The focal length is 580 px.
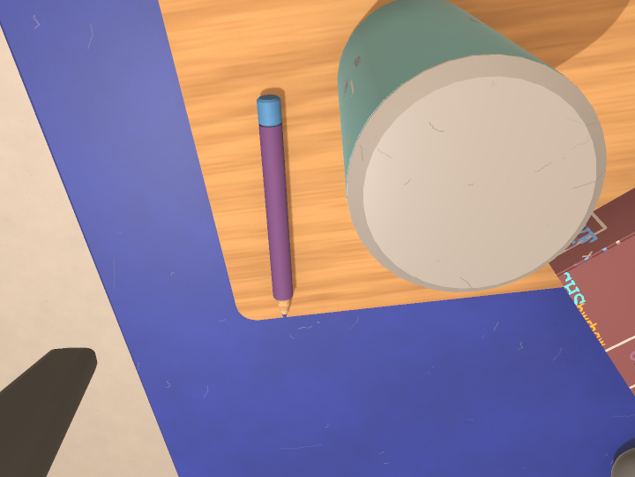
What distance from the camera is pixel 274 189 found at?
267 millimetres

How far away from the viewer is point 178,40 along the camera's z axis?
0.245 meters

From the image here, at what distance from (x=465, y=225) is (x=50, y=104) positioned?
0.669ft

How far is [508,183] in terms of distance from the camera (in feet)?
0.472

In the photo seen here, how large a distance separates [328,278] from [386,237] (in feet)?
0.504

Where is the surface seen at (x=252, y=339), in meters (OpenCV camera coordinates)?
(-0.037, 0.057, 0.327)

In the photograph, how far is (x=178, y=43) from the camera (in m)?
0.246

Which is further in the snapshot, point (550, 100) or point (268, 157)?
point (268, 157)

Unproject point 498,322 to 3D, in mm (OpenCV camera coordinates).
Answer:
(101, 47, 320)

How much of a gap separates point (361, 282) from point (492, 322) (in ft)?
0.261

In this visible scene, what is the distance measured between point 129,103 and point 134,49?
2.5 cm

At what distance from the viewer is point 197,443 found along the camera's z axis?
368 millimetres

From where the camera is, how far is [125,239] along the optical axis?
296 mm

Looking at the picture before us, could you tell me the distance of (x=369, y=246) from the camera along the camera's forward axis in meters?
0.156

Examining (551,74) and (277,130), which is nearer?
(551,74)

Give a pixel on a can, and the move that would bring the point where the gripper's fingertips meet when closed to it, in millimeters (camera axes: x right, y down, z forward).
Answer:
[462, 148], offset (27, -41, 49)

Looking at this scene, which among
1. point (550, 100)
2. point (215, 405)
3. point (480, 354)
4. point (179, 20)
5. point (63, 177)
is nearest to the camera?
point (550, 100)

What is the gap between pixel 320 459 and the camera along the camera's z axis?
0.375 meters

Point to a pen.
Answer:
(275, 198)
